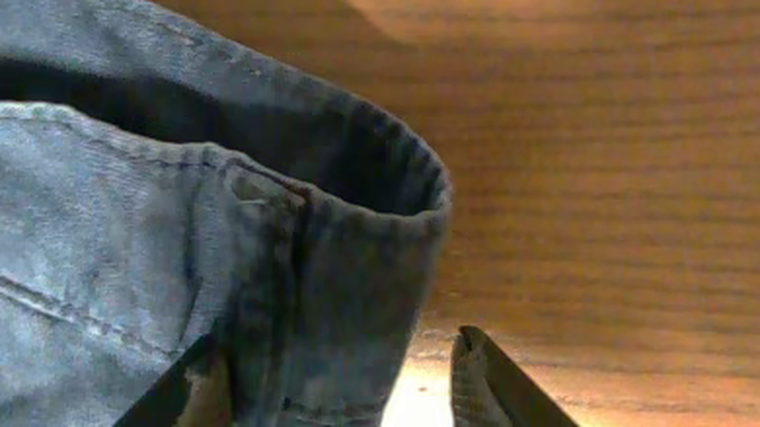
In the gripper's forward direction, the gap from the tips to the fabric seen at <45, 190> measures 3.6 centimeters.
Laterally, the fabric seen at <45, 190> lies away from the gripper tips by 5.6 centimeters left.
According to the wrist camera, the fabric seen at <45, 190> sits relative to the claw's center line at 1.4 centimeters up.
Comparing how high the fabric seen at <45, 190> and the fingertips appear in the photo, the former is higher.
